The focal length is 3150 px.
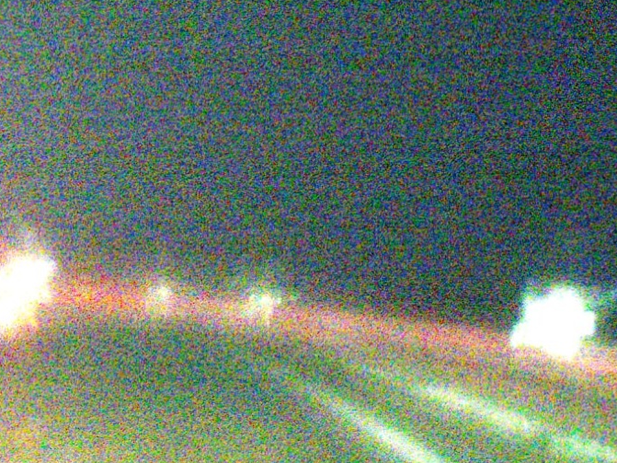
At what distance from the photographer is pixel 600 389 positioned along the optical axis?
84.1 feet

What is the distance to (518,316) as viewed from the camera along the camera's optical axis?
25961mm

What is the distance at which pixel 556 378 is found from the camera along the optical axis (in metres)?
25.7

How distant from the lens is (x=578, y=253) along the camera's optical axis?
25.6 meters

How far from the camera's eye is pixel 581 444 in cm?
2642

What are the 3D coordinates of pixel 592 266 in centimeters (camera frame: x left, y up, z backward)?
(-231, -28, -2565)

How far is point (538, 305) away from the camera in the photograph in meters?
25.8

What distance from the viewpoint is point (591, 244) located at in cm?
2557

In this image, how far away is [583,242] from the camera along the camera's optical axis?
2575 cm

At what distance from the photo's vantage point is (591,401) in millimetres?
25650
